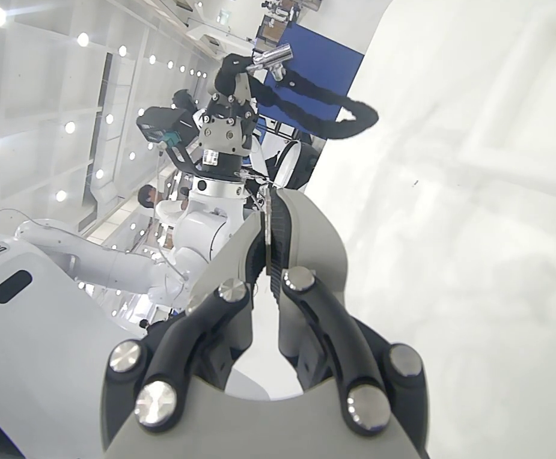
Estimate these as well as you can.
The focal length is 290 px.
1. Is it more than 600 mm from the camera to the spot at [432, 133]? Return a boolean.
False
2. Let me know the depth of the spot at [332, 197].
653 mm.
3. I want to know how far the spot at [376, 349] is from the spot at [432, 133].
425 mm.
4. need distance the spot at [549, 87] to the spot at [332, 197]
414 mm.
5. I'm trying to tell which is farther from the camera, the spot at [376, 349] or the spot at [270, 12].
The spot at [270, 12].
